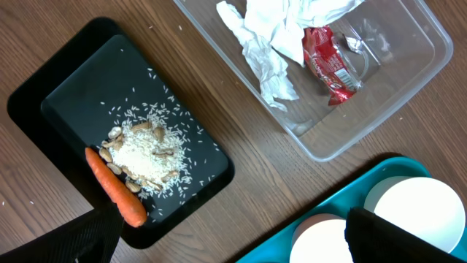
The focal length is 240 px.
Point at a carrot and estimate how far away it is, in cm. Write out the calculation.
Pixel: (132, 210)
Endpoints: (89, 147), (142, 224)
Size in pixels = √((142 − 89)² + (224 − 147)²) = 93 px
Actual size ≈ 13.2 cm
Distance = focal length × actual size ÷ size in pixels = 240 × 13.2 ÷ 93 = 34.1 cm
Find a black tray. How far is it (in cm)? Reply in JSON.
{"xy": [91, 74], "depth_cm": 33.1}
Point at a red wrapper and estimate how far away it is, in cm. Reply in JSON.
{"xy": [323, 58], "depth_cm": 31.0}
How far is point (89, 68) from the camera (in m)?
0.330
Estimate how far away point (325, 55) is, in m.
0.311
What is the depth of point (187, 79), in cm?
33.5
